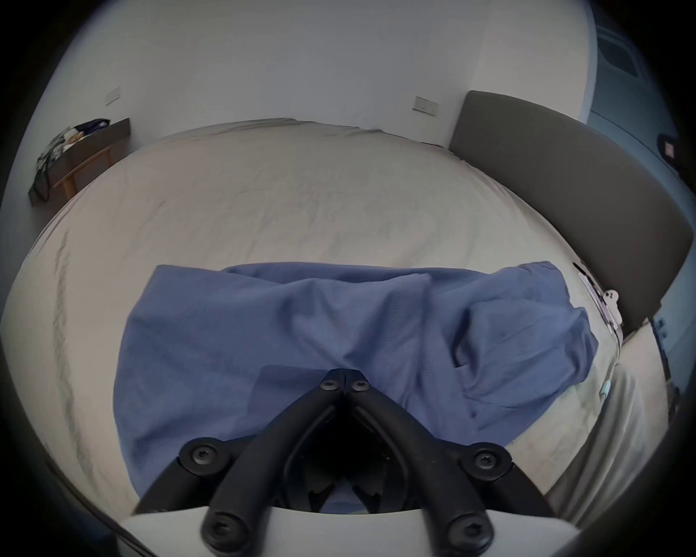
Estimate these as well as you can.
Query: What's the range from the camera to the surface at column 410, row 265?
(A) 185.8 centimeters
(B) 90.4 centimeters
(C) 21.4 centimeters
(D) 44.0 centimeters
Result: C
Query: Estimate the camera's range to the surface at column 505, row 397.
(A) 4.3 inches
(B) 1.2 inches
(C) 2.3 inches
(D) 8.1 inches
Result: A
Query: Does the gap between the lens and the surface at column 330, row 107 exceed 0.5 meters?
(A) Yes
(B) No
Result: A
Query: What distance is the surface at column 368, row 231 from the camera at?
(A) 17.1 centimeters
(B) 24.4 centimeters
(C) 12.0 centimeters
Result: B
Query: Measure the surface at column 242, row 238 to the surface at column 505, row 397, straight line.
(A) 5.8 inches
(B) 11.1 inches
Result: B
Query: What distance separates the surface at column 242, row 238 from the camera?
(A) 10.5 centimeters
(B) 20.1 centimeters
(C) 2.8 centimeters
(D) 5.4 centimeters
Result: B
